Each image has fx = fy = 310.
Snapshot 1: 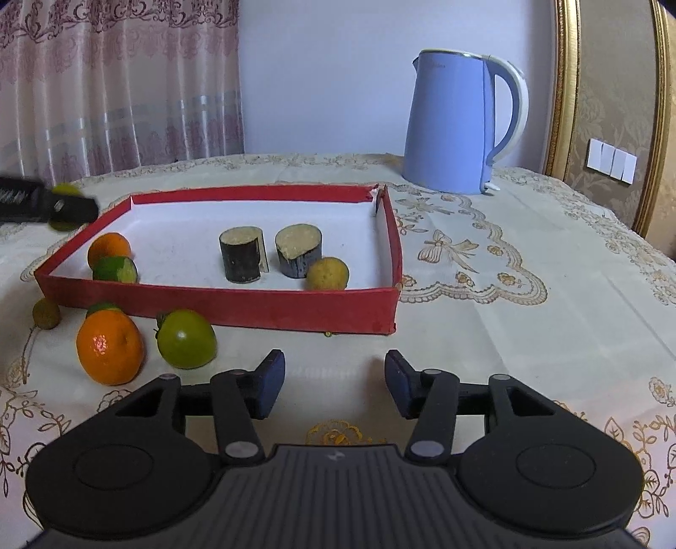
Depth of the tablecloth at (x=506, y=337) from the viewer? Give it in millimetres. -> 190
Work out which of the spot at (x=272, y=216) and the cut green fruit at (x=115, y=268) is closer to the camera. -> cut green fruit at (x=115, y=268)
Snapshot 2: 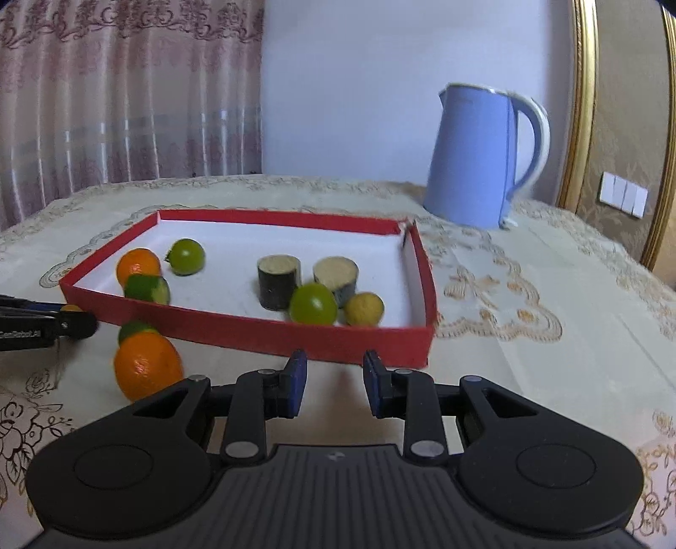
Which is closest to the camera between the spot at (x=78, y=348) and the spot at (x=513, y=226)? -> spot at (x=78, y=348)
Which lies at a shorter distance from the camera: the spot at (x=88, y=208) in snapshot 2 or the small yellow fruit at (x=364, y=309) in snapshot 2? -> small yellow fruit at (x=364, y=309) in snapshot 2
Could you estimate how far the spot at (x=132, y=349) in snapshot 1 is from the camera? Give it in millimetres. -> 148
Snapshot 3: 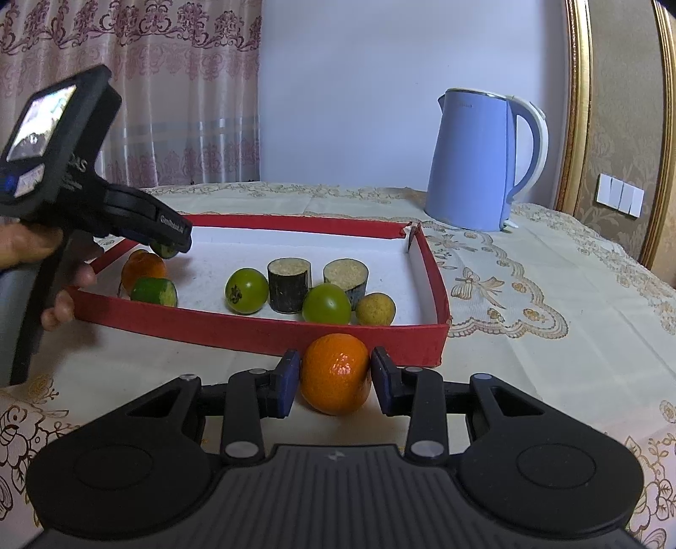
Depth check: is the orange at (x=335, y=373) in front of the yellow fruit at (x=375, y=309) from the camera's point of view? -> Yes.
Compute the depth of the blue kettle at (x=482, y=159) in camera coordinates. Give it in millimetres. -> 428
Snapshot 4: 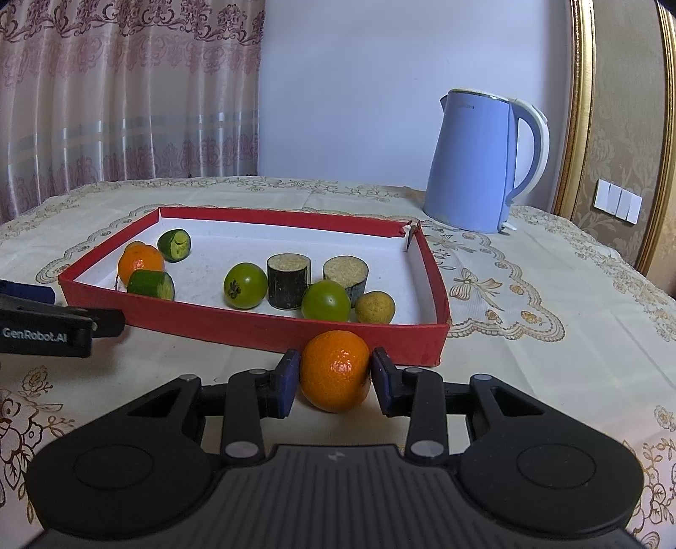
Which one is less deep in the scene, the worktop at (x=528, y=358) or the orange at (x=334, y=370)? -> orange
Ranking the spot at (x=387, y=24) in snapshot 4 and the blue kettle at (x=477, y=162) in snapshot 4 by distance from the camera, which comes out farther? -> spot at (x=387, y=24) in snapshot 4
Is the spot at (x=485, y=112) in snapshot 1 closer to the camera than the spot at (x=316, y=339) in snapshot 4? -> No.
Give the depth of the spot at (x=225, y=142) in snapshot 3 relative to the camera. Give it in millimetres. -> 1229
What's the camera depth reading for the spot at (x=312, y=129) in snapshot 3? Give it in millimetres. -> 1196
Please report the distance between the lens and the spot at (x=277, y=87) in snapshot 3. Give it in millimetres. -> 1165
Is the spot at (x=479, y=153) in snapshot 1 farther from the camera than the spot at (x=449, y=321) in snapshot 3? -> Yes.
